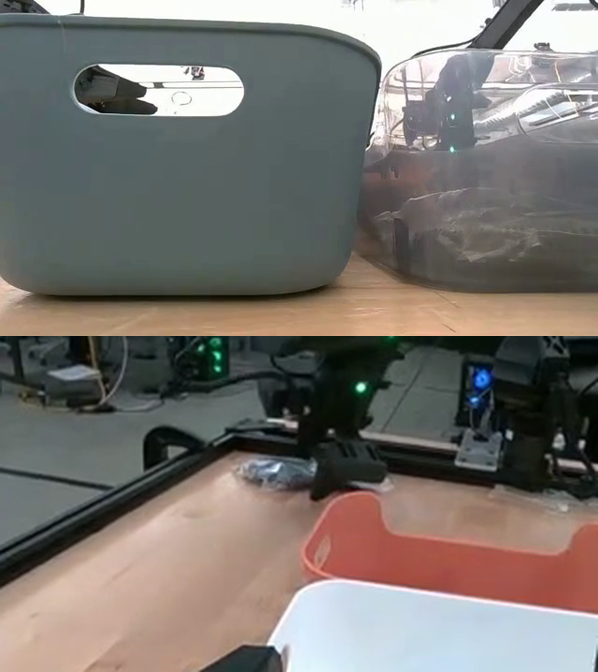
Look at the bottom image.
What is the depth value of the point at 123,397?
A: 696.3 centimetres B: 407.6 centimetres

B

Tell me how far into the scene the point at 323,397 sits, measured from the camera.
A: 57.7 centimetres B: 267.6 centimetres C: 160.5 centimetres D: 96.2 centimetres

A

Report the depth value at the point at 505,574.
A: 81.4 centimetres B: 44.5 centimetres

B

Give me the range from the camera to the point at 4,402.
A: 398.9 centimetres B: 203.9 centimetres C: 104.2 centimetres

A

